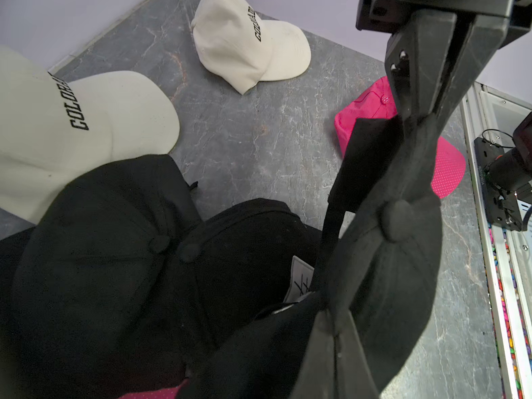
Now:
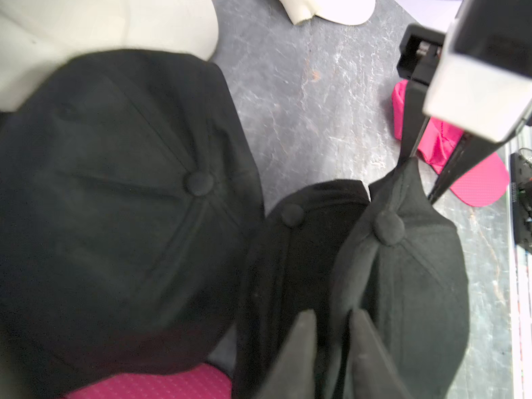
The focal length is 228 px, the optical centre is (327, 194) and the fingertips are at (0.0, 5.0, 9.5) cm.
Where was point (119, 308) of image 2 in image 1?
[101, 338]
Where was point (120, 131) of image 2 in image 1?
[100, 223]
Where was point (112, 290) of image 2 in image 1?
[96, 327]
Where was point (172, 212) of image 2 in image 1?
[141, 268]
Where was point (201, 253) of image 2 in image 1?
[162, 292]
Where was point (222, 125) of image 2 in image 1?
[171, 199]
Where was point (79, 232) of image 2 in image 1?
[74, 294]
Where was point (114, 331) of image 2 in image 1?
[100, 354]
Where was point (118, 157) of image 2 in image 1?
[100, 240]
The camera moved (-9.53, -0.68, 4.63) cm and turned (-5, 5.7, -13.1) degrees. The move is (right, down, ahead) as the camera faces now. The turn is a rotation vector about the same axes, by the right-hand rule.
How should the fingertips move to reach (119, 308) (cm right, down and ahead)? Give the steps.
Match in image 1: (101, 338)
Lens distortion: small
With the camera's turn undone = (101, 338) rotated by (5, -5.7, 13.1) degrees = (35, 266)
Disparity in x = 35 - 119 = -84 px
Pixels from centre = 35 - 327 = -292 px
Depth = (focal length * move right - pixels from centre * move ahead) / disparity = (228 * (-9.53) - (-292) * 4.63) / (-84) = (-2172.84 - (-1351.96)) / (-84) = -820.88 / (-84) = 9.8 cm
Right of the camera: about -8.9 cm
Down from the camera: about 4.6 cm
From the fingertips = (right, down, depth) - fingertips = (-8.9, 4.6, 9.8) - (0.0, 5.0, 9.5) = (-8.9, -0.4, 0.3) cm
Would closing now pinch that exact spot? no
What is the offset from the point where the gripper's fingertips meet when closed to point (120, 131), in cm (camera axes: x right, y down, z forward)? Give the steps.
Match in image 1: (100, 223)
Lens distortion: small
With the camera's turn undone = (100, 223) rotated by (5, -5.7, 13.1) degrees = (51, 144)
Disparity in x = 51 - 120 = -69 px
Pixels from centre = 51 - 327 = -276 px
Depth = (focal length * move right - pixels from centre * move ahead) / disparity = (228 * (-9.53) - (-276) * 4.63) / (-69) = (-2172.84 - (-1277.88)) / (-69) = -894.96 / (-69) = 13.0 cm
Right of the camera: about -11.8 cm
Down from the camera: about -3.3 cm
From the fingertips = (right, down, depth) - fingertips = (-11.8, -3.3, 13.0) - (0.0, 5.0, 9.5) = (-11.8, -8.3, 3.5) cm
Would closing now pinch that exact spot? no
